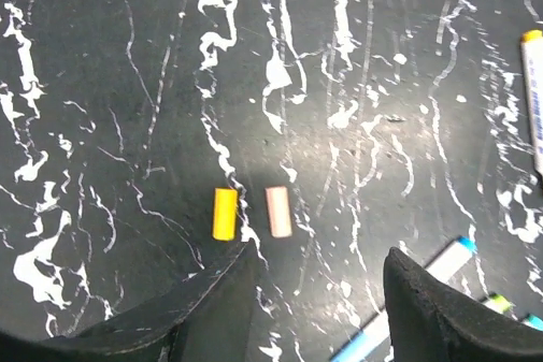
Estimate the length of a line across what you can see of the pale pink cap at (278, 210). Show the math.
Physical span ≈ 3.1 cm
Edges: (276, 187), (282, 237)
Span in pixels = √((282 - 276)² + (237 - 187)²) = 50 px
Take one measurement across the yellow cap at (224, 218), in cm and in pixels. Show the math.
Physical span ≈ 3.2 cm
Edges: (223, 241), (227, 188)
Span in pixels = √((227 - 223)² + (241 - 188)²) = 53 px
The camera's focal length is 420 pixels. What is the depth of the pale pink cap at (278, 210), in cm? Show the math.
Depth = focal length × physical span / span in pixels = 420 × 3.1 / 50 = 26.0 cm
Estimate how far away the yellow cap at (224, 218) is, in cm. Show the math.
Depth = focal length × physical span / span in pixels = 420 × 3.2 / 53 = 25.4 cm
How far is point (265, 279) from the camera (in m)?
0.268
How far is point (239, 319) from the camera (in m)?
0.120
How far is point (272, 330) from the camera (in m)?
0.271
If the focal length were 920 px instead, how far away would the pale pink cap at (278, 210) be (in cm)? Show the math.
Depth = focal length × physical span / span in pixels = 920 × 3.1 / 50 = 57.0 cm
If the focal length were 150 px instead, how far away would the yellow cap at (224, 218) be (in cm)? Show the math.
Depth = focal length × physical span / span in pixels = 150 × 3.2 / 53 = 9.1 cm
